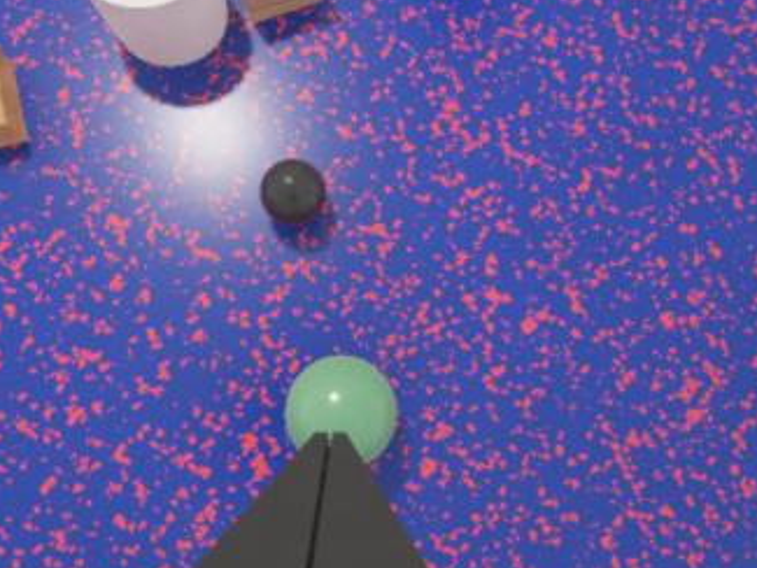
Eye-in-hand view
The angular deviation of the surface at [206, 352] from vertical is 90 degrees.
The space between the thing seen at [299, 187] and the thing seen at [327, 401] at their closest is 2 inches.
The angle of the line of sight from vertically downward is 10 degrees.
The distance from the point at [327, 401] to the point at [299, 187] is 3 inches.
